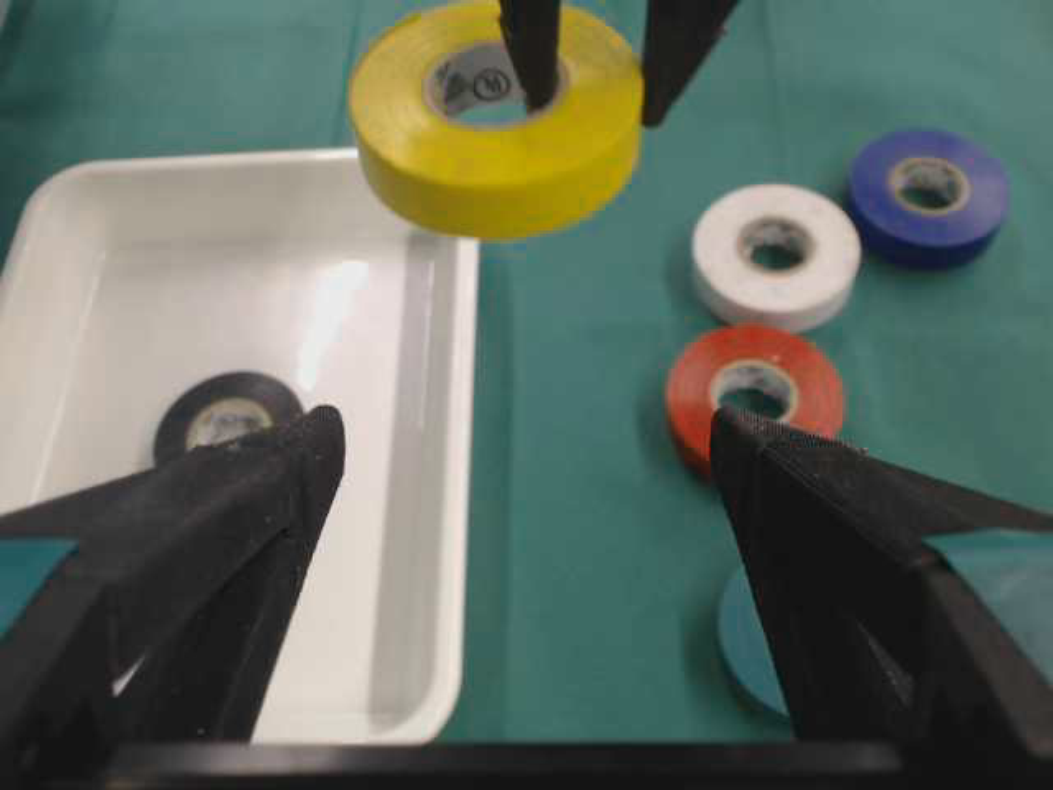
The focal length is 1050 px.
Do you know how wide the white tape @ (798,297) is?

Roughly 0.075 m.

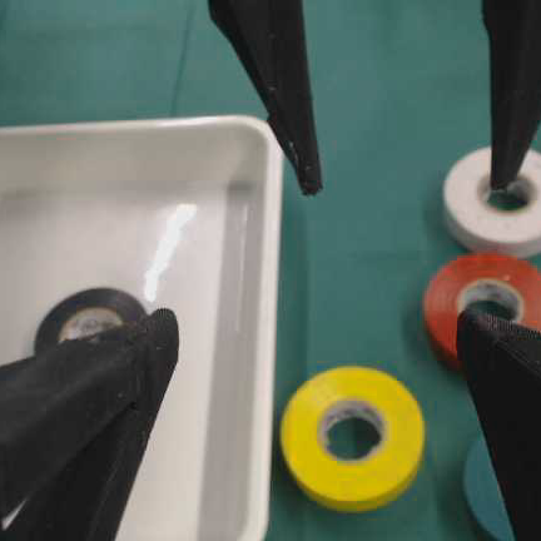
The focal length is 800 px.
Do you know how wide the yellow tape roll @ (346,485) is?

Roughly 0.073 m.

